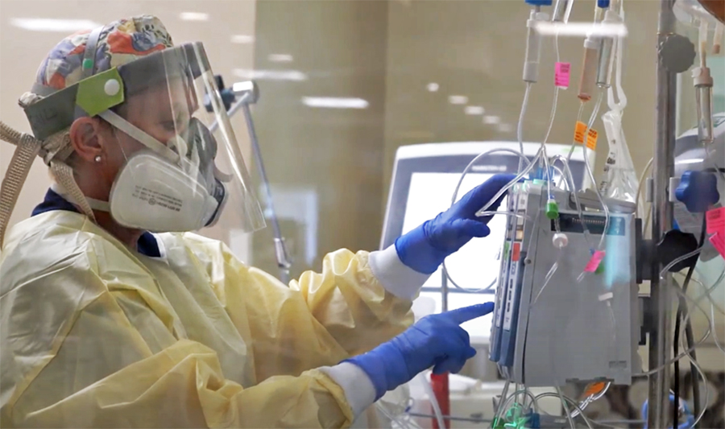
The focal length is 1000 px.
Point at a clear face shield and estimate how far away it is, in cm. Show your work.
Pixel: (176, 147)
Endpoints: (153, 54), (196, 228)
Size in the image = √((196 - 153)² + (228 - 54)²) = 179 px
Real size ≈ 23.2 cm
Depth = focal length · real size / size in the image = 1000 · 23.2 / 179 = 129.6 cm
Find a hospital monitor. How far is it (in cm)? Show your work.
Pixel: (433, 196)
Endpoints: (464, 143), (472, 340)
Size in the image = √((472 - 464)² + (340 - 143)²) = 197 px
Real size ≈ 33.9 cm
Depth = focal length · real size / size in the image = 1000 · 33.9 / 197 = 172.1 cm
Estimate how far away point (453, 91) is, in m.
2.109
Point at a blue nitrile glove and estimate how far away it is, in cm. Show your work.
Pixel: (422, 349)
Endpoints: (367, 375), (493, 307)
Size in the image = √((493 - 367)² + (375 - 307)²) = 143 px
Real size ≈ 18.2 cm
Depth = focal length · real size / size in the image = 1000 · 18.2 / 143 = 127.3 cm
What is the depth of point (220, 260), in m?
1.437
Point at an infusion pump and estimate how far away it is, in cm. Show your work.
Pixel: (569, 293)
Endpoints: (565, 191), (567, 380)
Size in the image = √((567 - 565)² + (380 - 191)²) = 189 px
Real size ≈ 23.4 cm
Depth = focal length · real size / size in the image = 1000 · 23.4 / 189 = 123.8 cm
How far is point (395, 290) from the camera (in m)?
1.424
